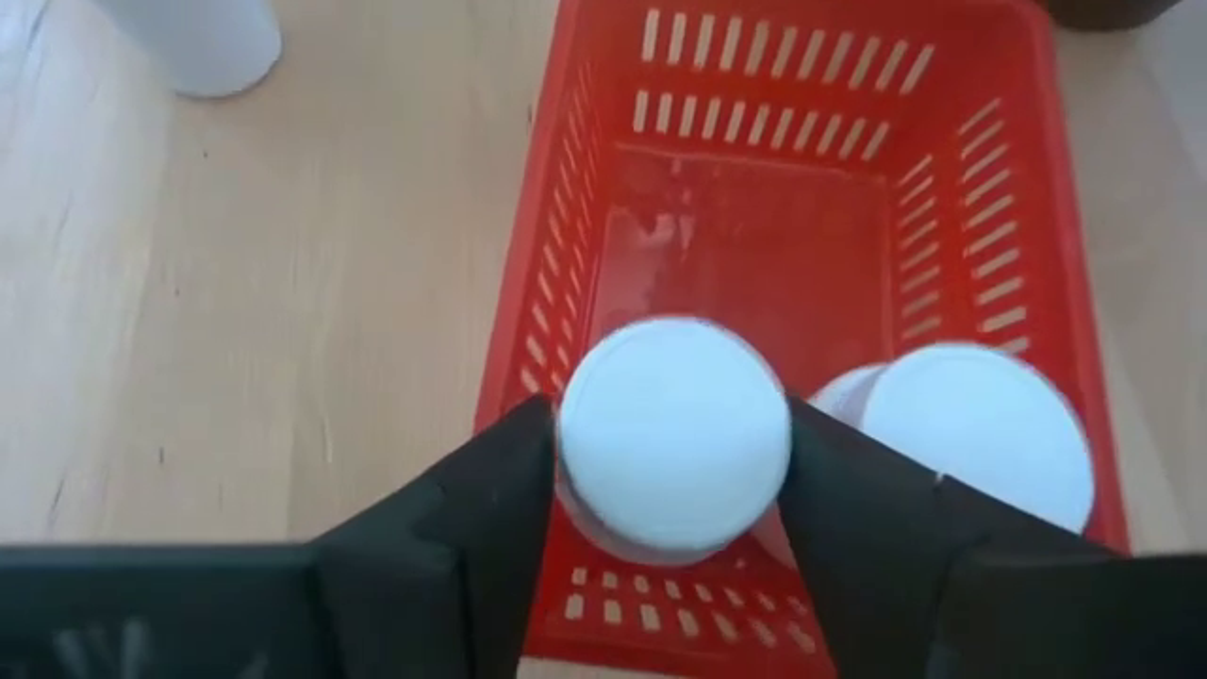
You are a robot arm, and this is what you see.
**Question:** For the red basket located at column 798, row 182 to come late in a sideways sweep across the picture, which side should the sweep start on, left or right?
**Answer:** left

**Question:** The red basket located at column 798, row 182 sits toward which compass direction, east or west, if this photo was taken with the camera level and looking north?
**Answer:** east

